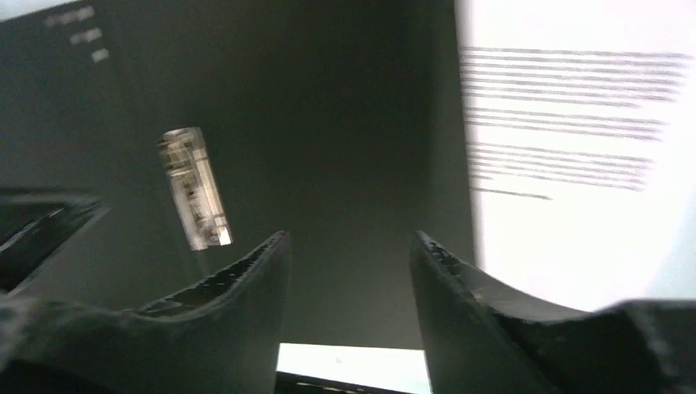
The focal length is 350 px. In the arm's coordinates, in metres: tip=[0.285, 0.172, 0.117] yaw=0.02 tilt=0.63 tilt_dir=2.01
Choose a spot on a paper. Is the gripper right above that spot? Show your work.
Paper: at (579, 75)
Going straight down, the gripper lands at: (393, 178)
Gap right in the picture ≈ 0.102 m
Gap up in the picture ≈ 0.067 m
Picture right, in the arm's axes = (cos(yaw), sin(yaw)) = (cos(0.02), sin(0.02)) = (1.000, 0.020)
Picture up, in the arm's axes = (-sin(yaw), cos(yaw)) = (-0.020, 1.000)
Move = gap right * picture right + gap up * picture up = 0.102 * (1.000, 0.020) + 0.067 * (-0.020, 1.000) = (0.101, 0.069) m
New position = tip + move = (0.285, 0.172) + (0.101, 0.069) = (0.386, 0.241) m
Length of the move = sqrt(0.101^2 + 0.069^2) = 0.122 m
Lined up (within 0.02 m)? 0.122 >= 0.02, so no
